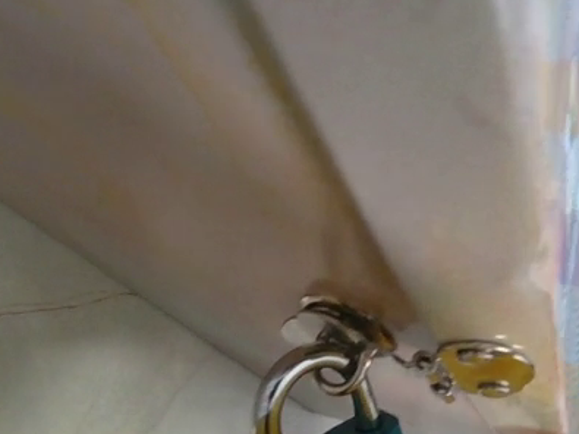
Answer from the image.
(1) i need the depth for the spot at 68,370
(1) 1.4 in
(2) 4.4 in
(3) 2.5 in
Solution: 2
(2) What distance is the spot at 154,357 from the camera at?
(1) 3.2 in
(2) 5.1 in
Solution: 2
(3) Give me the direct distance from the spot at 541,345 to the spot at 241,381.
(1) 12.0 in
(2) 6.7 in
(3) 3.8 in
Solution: 3
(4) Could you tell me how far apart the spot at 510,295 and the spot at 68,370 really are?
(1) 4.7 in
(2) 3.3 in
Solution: 2
